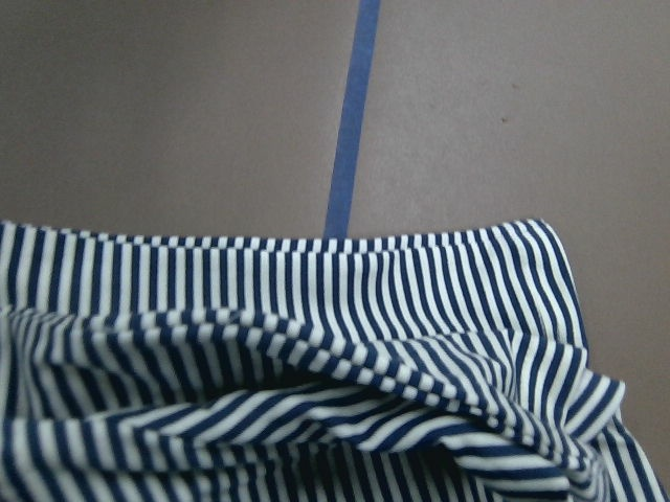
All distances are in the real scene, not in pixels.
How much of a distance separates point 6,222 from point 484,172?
0.633ft

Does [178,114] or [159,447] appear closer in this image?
[159,447]

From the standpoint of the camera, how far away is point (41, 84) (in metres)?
0.188

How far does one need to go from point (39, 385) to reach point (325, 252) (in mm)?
106

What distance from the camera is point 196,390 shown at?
0.163 metres

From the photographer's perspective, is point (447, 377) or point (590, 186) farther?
point (590, 186)

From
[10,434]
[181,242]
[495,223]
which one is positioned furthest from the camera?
[495,223]

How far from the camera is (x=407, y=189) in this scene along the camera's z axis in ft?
0.692

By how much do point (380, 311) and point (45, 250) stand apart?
4.83 inches

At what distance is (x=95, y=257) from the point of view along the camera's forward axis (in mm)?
171

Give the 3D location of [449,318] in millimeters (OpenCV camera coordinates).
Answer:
(45, 28, 194)

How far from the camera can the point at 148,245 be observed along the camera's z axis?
6.96 inches

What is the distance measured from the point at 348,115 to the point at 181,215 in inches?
3.33

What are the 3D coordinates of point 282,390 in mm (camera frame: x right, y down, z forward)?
(-18, 48, 164)

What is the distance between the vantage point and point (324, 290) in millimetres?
186

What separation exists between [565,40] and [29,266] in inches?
10.60

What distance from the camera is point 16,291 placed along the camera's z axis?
0.532ft

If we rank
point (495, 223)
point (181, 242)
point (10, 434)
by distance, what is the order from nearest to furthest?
point (10, 434)
point (181, 242)
point (495, 223)

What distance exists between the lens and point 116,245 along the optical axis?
0.571ft

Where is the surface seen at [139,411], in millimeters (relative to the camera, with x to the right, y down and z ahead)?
(-64, 52, 156)

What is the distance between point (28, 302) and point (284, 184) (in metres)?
0.100

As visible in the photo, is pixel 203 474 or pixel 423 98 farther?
pixel 423 98

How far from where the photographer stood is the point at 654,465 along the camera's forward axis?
0.202 meters
